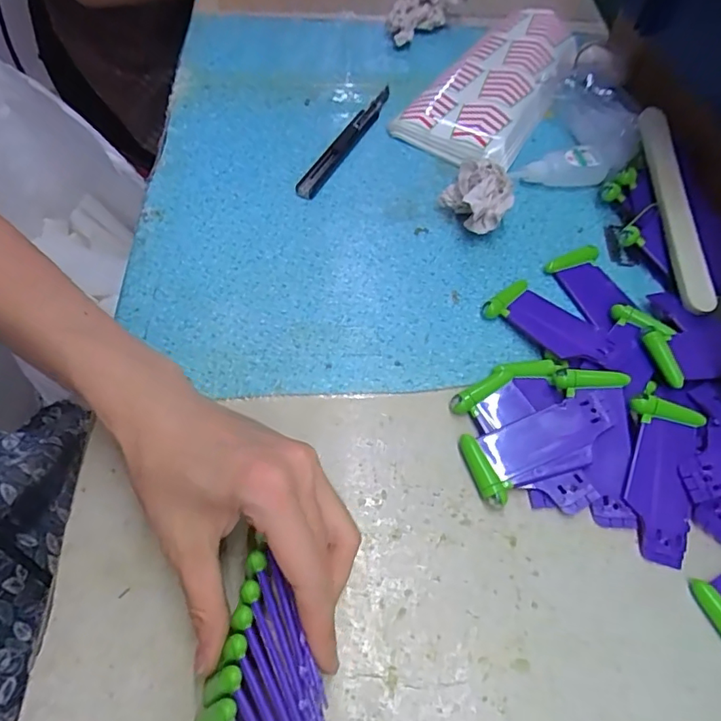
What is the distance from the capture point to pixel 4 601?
0.978 ft

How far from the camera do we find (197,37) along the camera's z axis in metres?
0.495

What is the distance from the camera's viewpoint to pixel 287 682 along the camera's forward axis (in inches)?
8.40

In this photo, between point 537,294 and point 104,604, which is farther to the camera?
point 537,294

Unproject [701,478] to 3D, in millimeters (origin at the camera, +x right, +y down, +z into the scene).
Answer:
(189, 65, 290)

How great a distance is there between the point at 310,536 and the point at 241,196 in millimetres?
277

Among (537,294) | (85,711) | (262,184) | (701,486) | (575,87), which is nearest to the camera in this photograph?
(85,711)

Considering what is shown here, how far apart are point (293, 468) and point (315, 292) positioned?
0.164 meters

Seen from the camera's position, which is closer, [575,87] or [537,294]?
[537,294]

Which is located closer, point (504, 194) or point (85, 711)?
point (85, 711)

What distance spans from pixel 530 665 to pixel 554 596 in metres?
0.036

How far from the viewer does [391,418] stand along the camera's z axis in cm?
31.8

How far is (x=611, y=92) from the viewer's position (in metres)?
0.457

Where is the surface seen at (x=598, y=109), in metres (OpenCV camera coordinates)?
(0.208, -0.219, 0.462)

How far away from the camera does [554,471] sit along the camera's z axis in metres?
0.294

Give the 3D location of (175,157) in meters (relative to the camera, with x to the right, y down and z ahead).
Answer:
(-0.147, -0.161, 0.419)

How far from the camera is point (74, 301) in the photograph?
274mm

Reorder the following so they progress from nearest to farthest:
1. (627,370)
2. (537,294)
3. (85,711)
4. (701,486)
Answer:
(85,711)
(701,486)
(627,370)
(537,294)

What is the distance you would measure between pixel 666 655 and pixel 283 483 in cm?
21.2

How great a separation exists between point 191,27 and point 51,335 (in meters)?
0.385

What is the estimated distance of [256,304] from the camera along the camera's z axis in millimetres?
352

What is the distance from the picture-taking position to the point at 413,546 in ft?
0.923

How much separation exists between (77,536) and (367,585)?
0.150m
